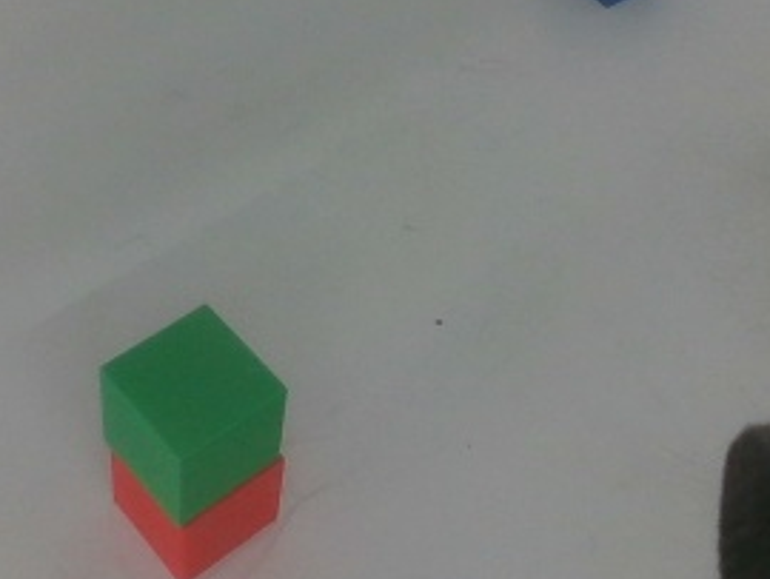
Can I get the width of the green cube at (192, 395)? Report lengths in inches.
2.6 inches
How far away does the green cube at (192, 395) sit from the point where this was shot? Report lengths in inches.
18.5 inches
